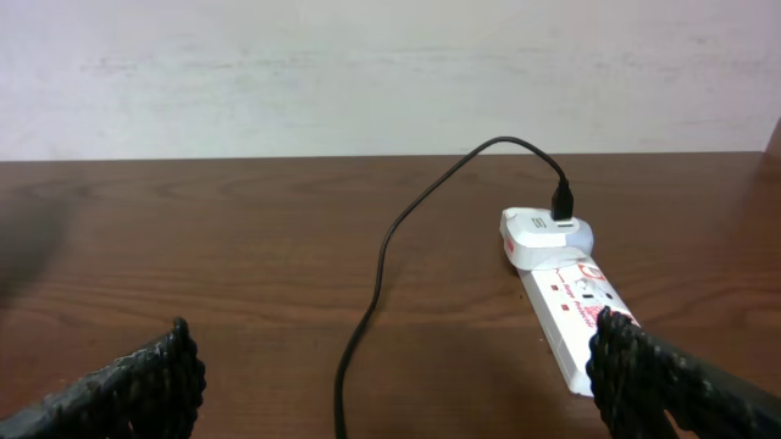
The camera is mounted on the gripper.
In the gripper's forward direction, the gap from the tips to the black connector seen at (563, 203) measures twenty-four centimetres.
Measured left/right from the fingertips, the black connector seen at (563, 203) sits fifteen centimetres to the right.
